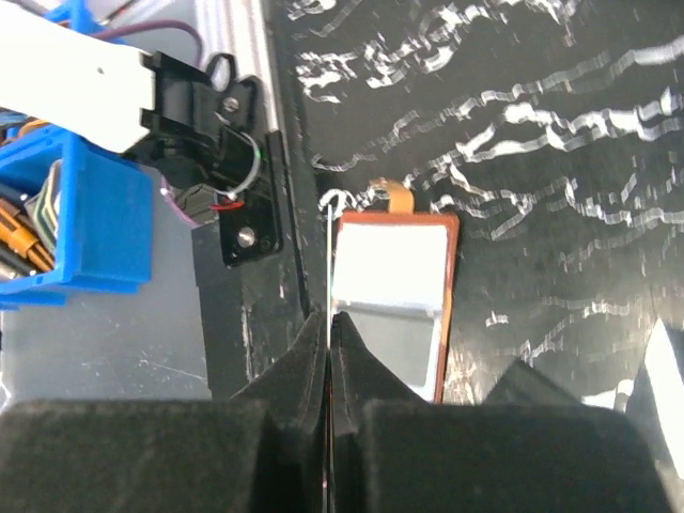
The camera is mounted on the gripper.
Of the spot at (632,409) and the spot at (413,254), which lies nearer to the camera? the spot at (632,409)
I need to know which of the spot at (267,75) and the spot at (13,473) is farther from the camera. the spot at (267,75)
The spot at (260,100) — depth? around 485 mm
What depth does the camera see the spot at (547,377) at? around 322 mm
